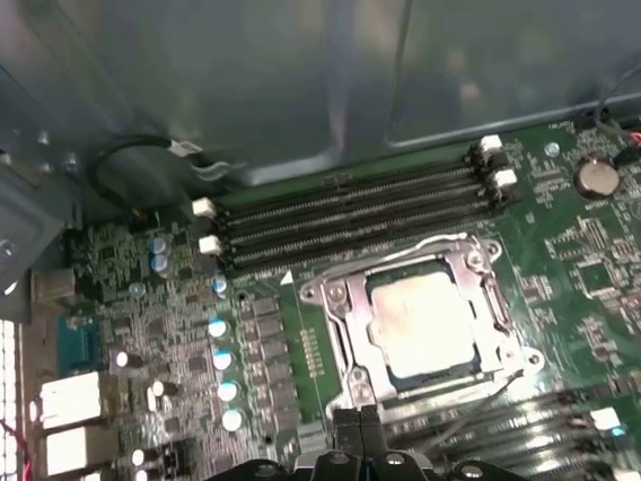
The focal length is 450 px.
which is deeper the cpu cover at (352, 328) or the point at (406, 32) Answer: The cpu cover at (352, 328) is farther.
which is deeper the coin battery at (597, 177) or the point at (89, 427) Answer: The coin battery at (597, 177) is farther.
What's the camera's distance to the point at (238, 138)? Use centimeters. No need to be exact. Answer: Its depth is about 20 centimeters.
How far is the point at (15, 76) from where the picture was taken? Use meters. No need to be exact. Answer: Somewhere near 0.14 meters.
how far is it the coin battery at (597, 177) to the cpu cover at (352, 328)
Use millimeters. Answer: Just about 149 millimeters.
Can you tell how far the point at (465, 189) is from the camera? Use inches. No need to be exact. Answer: Roughly 9 inches from the viewpoint.
